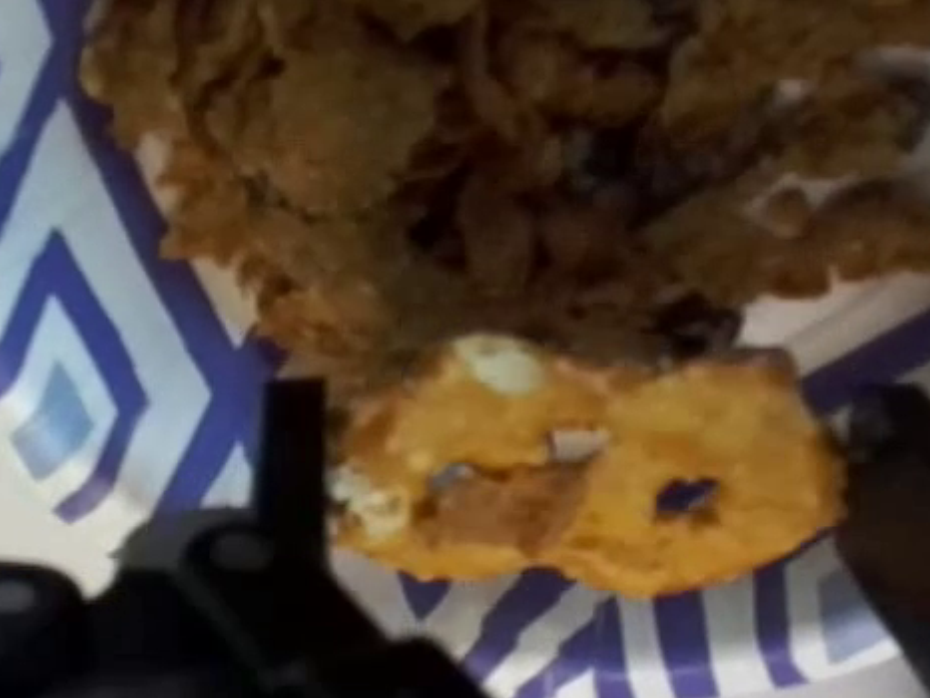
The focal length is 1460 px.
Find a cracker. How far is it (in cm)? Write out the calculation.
Location: (755, 447)
Edges: (549, 551), (813, 419)
Size in pixels = sqrt((813 - 549)^2 + (551 - 419)^2) = 295 px
Real size: about 3.1 cm
Distance = focal length * real size / size in pixels = 1460 * 3.1 / 295 = 15.3 cm
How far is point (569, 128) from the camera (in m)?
0.168
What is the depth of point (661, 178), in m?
0.173
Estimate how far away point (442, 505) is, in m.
0.159
